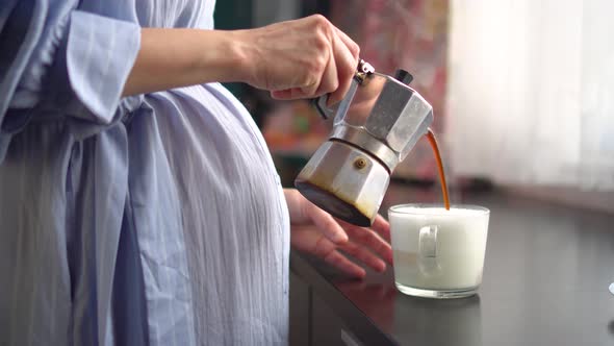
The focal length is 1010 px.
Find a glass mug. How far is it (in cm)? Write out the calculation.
Location: (438, 249)
Edges: (391, 235), (483, 263)
Apparent size = sqrt((483 - 391)^2 + (263 - 235)^2) = 96 px
Real size ≈ 8.6 cm
Depth = focal length * real size / apparent size = 1010 * 8.6 / 96 = 90.5 cm
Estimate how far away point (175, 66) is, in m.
0.769
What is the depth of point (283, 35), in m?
0.815
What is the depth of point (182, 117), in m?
0.873
